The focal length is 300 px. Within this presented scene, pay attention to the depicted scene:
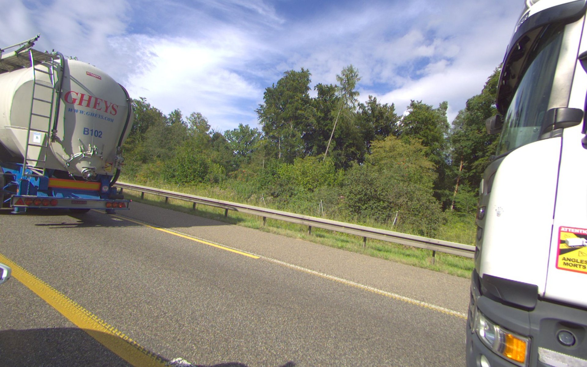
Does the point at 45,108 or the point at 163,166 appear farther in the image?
the point at 163,166

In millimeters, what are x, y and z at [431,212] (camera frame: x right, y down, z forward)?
(6945, 1009, 15338)

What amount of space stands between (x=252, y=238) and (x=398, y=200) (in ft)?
32.7

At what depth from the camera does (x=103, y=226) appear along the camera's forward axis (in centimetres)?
758

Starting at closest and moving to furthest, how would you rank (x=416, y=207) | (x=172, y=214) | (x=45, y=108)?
(x=45, y=108)
(x=172, y=214)
(x=416, y=207)

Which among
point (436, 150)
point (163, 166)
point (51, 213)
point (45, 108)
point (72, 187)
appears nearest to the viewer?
point (45, 108)

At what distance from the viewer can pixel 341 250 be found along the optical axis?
28.7 feet

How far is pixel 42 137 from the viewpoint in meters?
6.44

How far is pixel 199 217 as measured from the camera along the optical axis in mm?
11753

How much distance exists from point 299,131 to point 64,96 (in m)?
51.6

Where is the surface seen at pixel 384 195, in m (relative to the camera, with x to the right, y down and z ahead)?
(4.84, 0.21, 16.37)

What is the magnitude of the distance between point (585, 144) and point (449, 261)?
28.1ft

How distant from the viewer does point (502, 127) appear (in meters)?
3.66

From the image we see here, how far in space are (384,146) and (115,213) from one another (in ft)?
95.5

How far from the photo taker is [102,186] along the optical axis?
25.1ft

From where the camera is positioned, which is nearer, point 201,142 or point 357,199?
point 357,199

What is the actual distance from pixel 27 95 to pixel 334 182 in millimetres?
19089

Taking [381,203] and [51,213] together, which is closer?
[51,213]

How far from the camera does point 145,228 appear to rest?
8082 mm

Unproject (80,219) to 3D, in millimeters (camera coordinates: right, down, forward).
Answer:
(-5306, 650, 7466)

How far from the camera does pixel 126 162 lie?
8085 millimetres

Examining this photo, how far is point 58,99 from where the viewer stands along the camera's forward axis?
6.38m

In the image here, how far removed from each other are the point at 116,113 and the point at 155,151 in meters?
69.1
